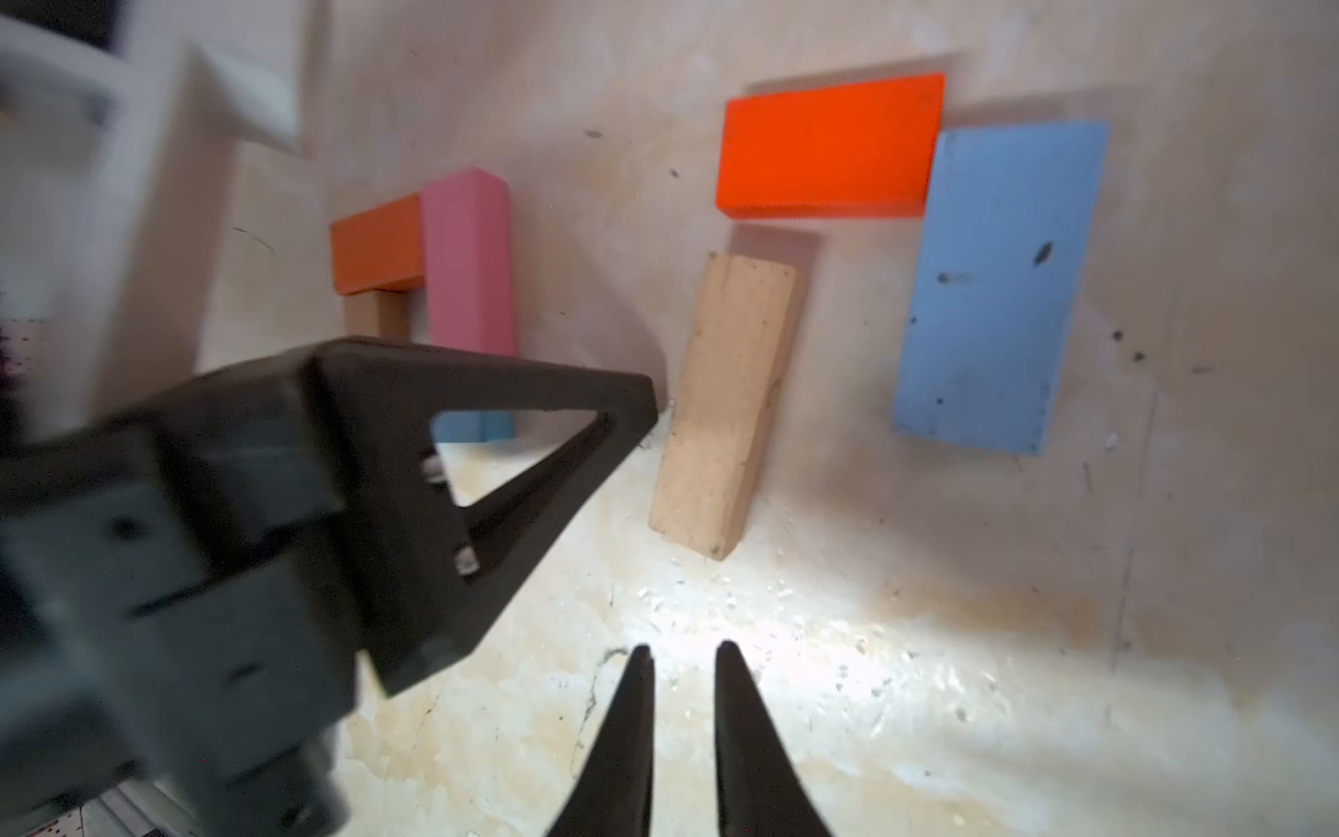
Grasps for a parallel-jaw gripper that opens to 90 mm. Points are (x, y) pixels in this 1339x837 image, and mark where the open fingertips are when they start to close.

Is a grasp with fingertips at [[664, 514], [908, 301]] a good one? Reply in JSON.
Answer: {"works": false, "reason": "slips"}

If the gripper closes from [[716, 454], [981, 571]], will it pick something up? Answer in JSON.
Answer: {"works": false, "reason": "finger_hits_object"}

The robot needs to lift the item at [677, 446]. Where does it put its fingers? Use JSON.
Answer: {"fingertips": [[659, 384], [815, 435]]}

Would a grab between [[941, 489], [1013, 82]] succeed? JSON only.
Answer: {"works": true}

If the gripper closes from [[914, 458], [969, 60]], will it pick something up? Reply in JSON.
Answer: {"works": true}

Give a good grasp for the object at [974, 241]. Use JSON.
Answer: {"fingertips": [[840, 280], [1162, 113]]}

